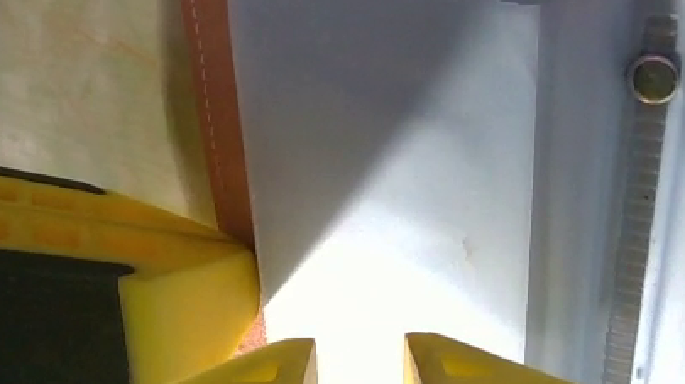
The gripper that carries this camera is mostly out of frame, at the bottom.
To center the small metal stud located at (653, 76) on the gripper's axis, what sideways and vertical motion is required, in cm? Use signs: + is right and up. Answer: 3.8, 4.0
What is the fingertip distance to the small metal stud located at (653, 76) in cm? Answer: 5.6
